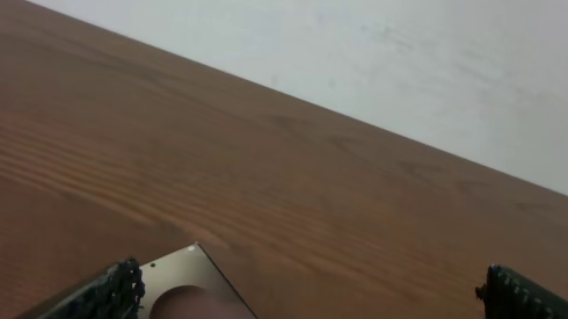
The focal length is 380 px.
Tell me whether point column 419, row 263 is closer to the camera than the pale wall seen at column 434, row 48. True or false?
True
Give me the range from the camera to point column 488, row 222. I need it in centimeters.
49.0 cm
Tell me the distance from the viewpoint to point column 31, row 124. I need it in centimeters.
37.7 cm
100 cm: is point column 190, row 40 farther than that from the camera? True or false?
False
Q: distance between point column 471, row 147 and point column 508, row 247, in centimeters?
22.5 cm
